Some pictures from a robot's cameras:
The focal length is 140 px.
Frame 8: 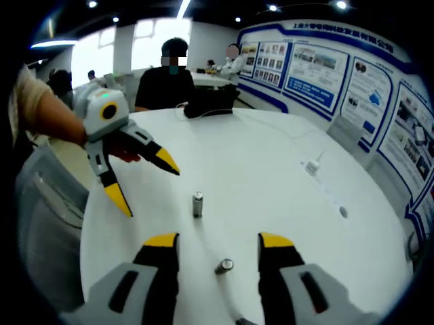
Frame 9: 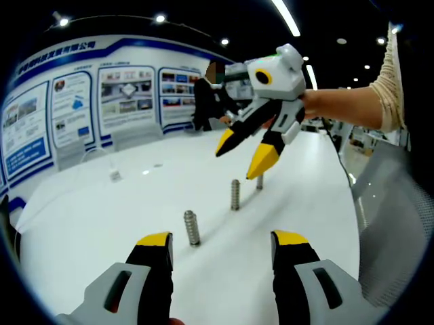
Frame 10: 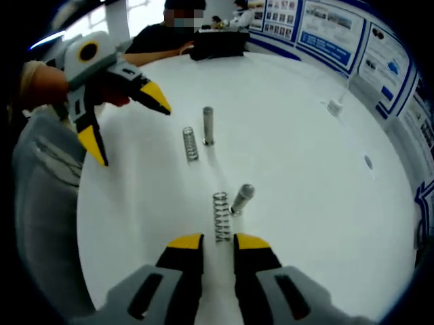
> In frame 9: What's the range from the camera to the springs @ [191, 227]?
approximately 165 mm
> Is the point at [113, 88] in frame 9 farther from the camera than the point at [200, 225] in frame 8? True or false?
true
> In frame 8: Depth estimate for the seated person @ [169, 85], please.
approximately 908 mm
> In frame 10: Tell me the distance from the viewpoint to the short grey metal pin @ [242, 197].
approximately 101 mm
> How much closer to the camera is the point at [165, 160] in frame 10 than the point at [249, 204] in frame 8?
87 mm
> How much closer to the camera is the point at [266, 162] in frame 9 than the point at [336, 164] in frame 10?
27 mm
